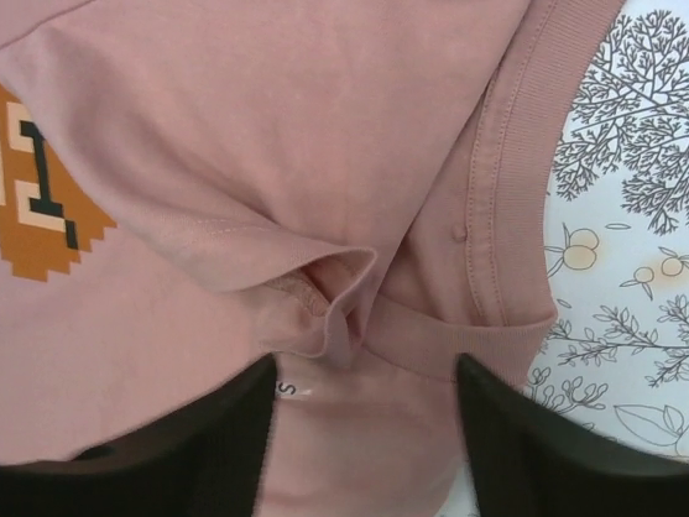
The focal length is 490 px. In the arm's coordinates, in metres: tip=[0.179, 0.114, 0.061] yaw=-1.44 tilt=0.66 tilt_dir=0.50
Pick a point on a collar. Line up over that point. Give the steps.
Collar: pixel (506, 162)
Spot straight below the gripper: (399, 320)
Error right in the picture ~ 0.037 m
Error up in the picture ~ 0.060 m
Picture right, in the arm's axes = (cos(yaw), sin(yaw)) = (cos(-1.44), sin(-1.44)) = (0.130, -0.991)
Picture up, in the arm's axes = (-sin(yaw), cos(yaw)) = (0.991, 0.130)
Move = error right * picture right + error up * picture up = 0.037 * (0.130, -0.991) + 0.060 * (0.991, 0.130) = (0.064, -0.029) m
New position = tip + move = (0.179, 0.114) + (0.064, -0.029) = (0.243, 0.085) m
Length of the move = sqrt(0.064**2 + (-0.029)**2) = 0.070 m
Already lined up (within 0.02 m)? 0.070 >= 0.02, so no
